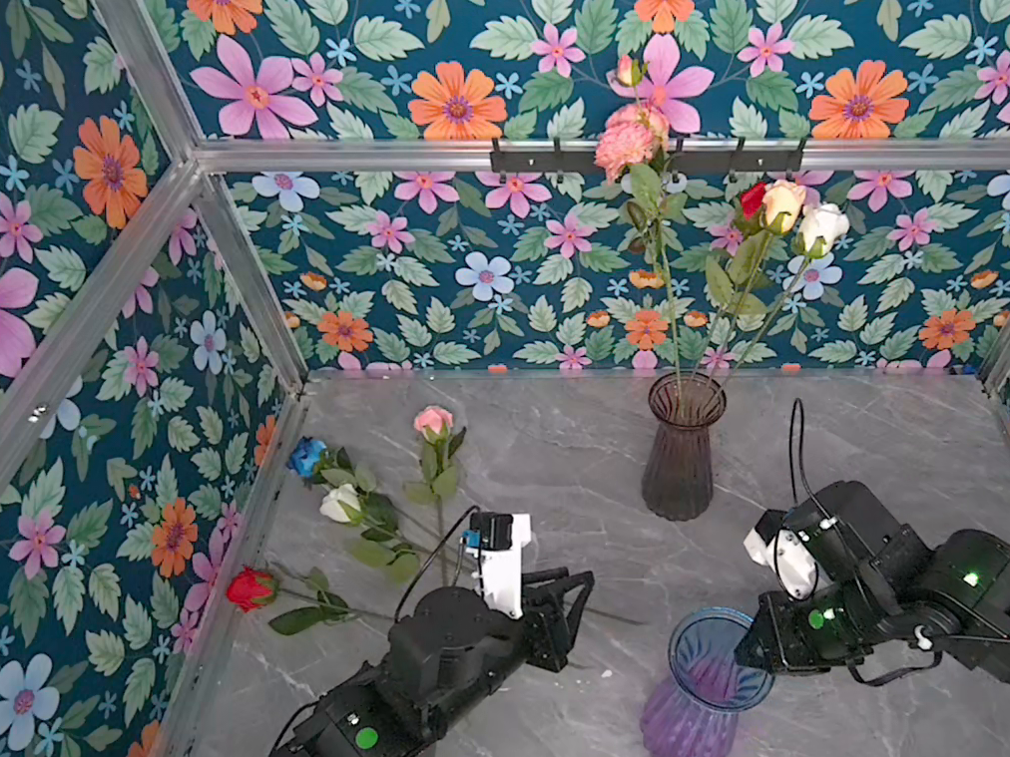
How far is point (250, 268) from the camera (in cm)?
107.1
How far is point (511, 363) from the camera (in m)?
1.252
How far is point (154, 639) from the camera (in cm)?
90.1
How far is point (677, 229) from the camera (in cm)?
105.5
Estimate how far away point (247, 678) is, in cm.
90.7
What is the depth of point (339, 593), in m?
0.971
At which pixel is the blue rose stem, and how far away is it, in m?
(309, 459), 1.058 m
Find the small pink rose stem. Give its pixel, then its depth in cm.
(438, 483), 106.6 cm
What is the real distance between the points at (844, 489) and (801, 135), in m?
0.589
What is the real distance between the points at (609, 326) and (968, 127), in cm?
56.6
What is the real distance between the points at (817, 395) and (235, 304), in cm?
91.8
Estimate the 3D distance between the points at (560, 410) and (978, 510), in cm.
64.6
